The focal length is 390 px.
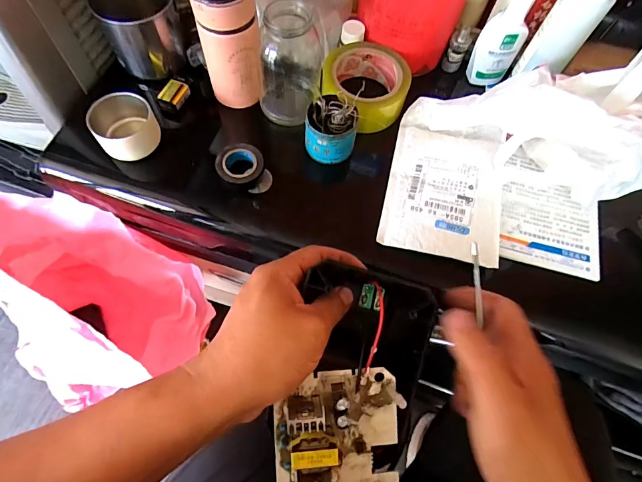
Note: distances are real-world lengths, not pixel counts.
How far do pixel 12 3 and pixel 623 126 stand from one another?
22.64 inches

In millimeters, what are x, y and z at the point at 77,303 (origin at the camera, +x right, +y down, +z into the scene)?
(-477, 122, 765)

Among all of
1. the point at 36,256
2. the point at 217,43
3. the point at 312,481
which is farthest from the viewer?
the point at 36,256

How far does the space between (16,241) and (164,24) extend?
1.352 ft

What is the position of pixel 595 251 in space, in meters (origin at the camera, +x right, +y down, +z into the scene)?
(0.299, 0.011, 0.424)

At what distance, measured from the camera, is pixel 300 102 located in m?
0.466

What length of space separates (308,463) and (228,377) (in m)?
0.078

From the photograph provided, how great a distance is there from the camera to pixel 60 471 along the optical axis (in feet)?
0.629

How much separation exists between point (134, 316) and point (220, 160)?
1.656ft

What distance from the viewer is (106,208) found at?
0.484m

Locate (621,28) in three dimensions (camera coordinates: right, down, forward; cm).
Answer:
(35.4, -25.1, 46.1)

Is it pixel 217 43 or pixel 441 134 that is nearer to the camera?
pixel 217 43

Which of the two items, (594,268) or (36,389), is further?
(36,389)

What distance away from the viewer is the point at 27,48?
1.330 feet

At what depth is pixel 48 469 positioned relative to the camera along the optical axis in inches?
7.56

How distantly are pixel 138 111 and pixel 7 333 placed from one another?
575mm

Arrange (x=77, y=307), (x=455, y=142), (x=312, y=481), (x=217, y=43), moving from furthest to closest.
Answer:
(x=77, y=307) → (x=455, y=142) → (x=217, y=43) → (x=312, y=481)

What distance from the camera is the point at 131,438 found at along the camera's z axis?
200 mm

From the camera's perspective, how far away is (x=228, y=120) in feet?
1.732

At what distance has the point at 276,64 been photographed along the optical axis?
0.417m

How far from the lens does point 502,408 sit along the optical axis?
0.705 feet

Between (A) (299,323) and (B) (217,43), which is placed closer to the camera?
(A) (299,323)

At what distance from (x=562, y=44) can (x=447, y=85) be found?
153 millimetres
